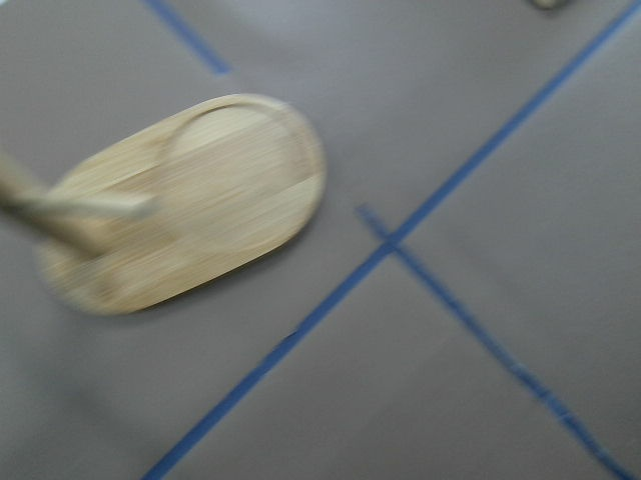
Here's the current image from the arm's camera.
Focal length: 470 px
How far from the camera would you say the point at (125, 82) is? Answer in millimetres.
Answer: 393 millimetres
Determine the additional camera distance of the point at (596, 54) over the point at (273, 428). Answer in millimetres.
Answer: 88 millimetres
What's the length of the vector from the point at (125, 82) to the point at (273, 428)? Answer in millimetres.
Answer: 304 millimetres
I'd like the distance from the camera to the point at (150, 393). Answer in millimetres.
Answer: 331 millimetres
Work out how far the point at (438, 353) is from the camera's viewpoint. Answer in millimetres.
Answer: 346 millimetres
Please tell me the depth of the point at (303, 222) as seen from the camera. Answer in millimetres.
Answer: 361 millimetres
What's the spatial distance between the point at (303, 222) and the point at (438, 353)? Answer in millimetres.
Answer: 141 millimetres
